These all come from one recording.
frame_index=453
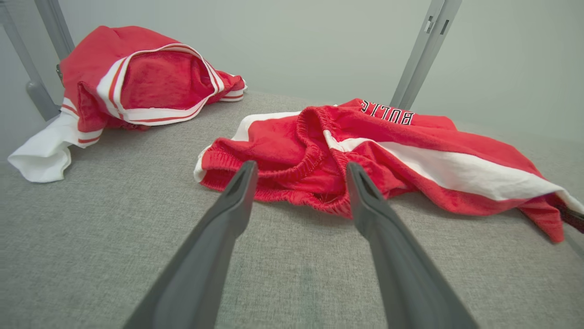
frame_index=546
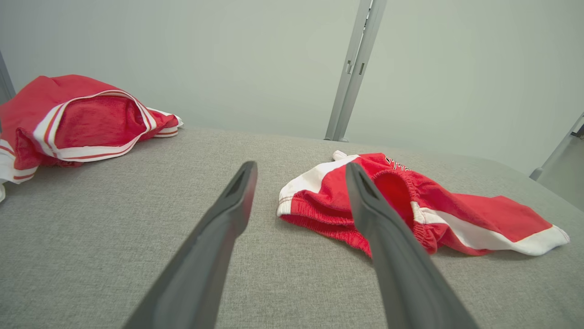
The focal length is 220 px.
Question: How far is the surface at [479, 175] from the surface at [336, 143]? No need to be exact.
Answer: About 0.30 meters.

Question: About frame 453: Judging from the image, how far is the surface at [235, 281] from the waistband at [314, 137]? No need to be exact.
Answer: About 0.13 meters.

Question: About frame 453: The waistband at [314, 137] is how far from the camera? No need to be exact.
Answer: About 0.20 meters.

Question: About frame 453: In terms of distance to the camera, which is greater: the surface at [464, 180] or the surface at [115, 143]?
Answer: The surface at [115, 143].

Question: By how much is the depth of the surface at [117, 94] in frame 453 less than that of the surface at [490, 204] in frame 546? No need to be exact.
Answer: 0.10 meters.

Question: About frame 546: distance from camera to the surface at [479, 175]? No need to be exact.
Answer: About 0.45 meters.

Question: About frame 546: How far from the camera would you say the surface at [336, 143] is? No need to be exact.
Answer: About 0.47 meters.

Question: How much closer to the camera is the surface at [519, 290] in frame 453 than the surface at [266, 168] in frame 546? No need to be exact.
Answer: 0.17 meters.

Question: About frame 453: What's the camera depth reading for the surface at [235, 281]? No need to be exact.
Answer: About 0.14 meters.

